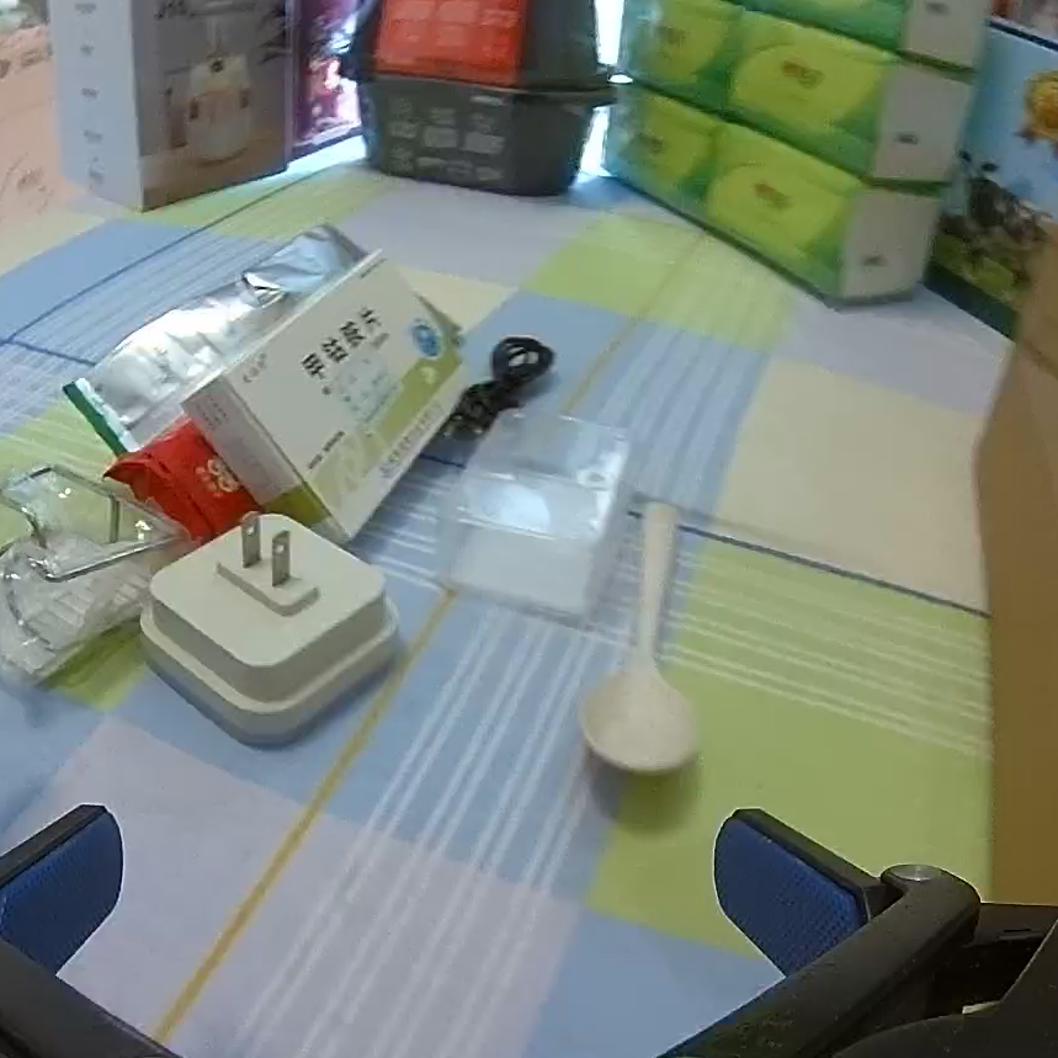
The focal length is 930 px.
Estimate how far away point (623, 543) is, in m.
0.34
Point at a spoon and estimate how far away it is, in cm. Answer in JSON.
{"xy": [636, 718], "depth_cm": 26.2}
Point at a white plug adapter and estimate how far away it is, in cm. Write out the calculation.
Position in the image: (266, 623)
Opposite edges: (180, 690), (353, 557)
Apparent size = √((353 - 180)² + (690 - 557)²) = 218 px
Actual size ≈ 6.5 cm
Depth = focal length · actual size / apparent size = 930 · 6.5 / 218 = 27.7 cm
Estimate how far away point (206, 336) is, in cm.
34.1
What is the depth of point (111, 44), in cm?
52.0
